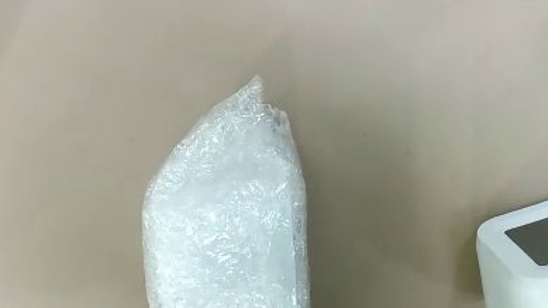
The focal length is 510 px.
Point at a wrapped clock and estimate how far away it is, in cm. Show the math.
Location: (227, 297)
Endpoints: (149, 305), (309, 295)
Apparent span = sqrt((309 - 149)^2 + (305 - 295)^2) = 160 px
Real span ≈ 5.8 cm
Distance from the camera = focal length * real span / apparent span = 510 * 5.8 / 160 = 18.5 cm
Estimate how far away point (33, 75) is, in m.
0.227
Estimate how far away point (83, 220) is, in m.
0.248
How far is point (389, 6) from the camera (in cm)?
20.9
